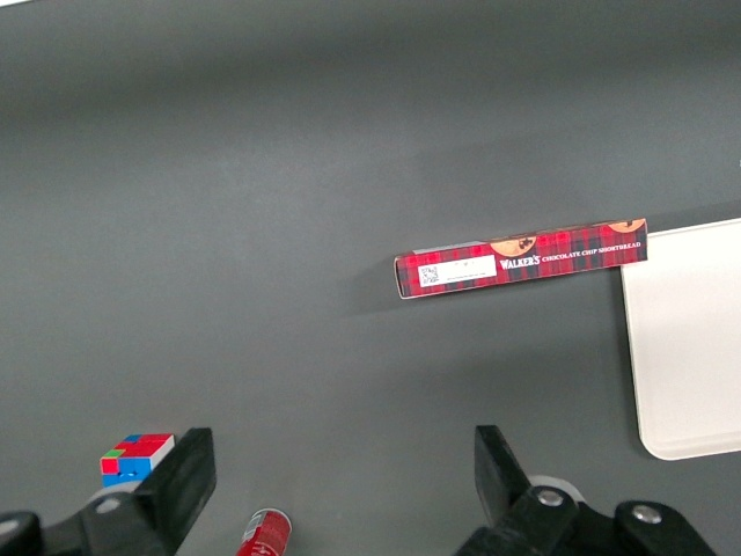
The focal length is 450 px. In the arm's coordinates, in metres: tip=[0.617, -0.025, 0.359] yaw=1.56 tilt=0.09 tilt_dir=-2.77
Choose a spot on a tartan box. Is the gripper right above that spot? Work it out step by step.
Tartan box: pixel (559, 251)
Where the gripper would land: (371, 303)
Error right in the picture ~ 0.180 m
Error up in the picture ~ 0.057 m
Picture right, in the arm's axes = (cos(yaw), sin(yaw)) = (cos(1.56), sin(1.56)) = (0.011, 1.000)
Picture up, in the arm's axes = (-sin(yaw), cos(yaw)) = (-1.000, 0.011)
Move = error right * picture right + error up * picture up = 0.180 * (0.011, 1.000) + 0.057 * (-1.000, 0.011) = (-0.055, 0.181) m
New position = tip + move = (0.617, -0.025) + (-0.055, 0.181) = (0.562, 0.156) m
Length of the move = sqrt((-0.055)**2 + 0.181**2) = 0.189 m
Lined up (within 0.02 m)? 0.189 >= 0.02, so no
